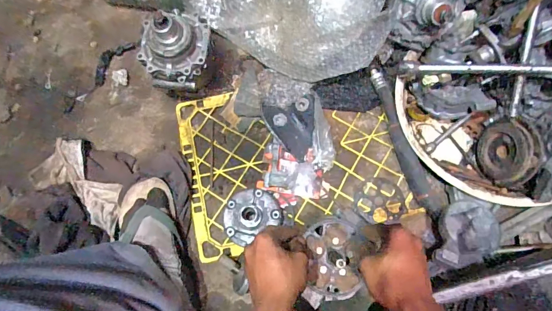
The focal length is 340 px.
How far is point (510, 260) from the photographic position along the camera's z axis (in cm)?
48.9

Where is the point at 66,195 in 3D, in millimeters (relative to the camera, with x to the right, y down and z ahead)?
(-387, 73, 633)

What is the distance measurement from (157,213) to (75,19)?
0.515 m

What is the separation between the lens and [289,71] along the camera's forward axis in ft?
2.227

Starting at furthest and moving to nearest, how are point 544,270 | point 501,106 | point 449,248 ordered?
point 501,106, point 449,248, point 544,270

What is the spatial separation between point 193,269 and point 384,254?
1.170 ft

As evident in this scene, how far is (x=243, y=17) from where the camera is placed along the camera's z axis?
69.1 cm

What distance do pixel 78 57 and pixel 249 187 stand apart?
487mm

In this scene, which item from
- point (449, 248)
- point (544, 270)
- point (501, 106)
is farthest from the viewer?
point (501, 106)

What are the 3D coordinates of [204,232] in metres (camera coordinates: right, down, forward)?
(-0.131, 0.140, 0.629)

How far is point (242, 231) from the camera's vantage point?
1.987 ft

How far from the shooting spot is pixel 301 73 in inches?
26.50

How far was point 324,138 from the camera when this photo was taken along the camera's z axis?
65.1cm

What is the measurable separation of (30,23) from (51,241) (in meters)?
0.516

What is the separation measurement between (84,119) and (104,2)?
0.292 meters

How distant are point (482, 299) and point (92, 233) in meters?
0.643

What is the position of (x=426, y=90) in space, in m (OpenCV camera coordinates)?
(0.278, -0.120, 0.640)

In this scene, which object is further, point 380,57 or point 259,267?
point 380,57

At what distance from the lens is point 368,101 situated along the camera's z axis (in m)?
0.685

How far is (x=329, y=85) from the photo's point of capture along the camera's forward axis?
2.266ft

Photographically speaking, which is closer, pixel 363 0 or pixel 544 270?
pixel 544 270

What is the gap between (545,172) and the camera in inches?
20.88
